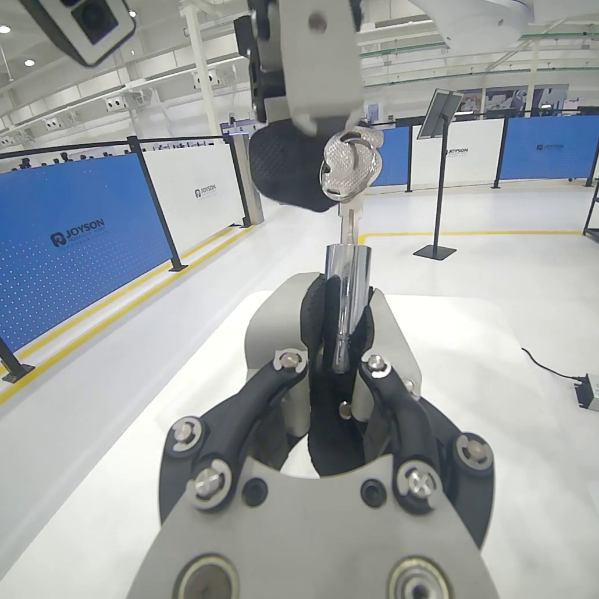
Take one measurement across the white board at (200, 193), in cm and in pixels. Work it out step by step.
Physical size ≈ 94.0 cm
Endpoints: (185, 148), (214, 234)
Apparent size = √((214 - 185)² + (234 - 148)²) = 91 px
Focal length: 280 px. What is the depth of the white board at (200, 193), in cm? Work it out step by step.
Distance from the camera = focal length × physical size / apparent size = 280 × 94.0 / 91 = 289.2 cm
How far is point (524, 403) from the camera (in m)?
0.377
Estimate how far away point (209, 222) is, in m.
3.234
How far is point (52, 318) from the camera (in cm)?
173.5
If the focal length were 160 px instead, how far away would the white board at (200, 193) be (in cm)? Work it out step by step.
Distance from the camera = focal length × physical size / apparent size = 160 × 94.0 / 91 = 165.3 cm
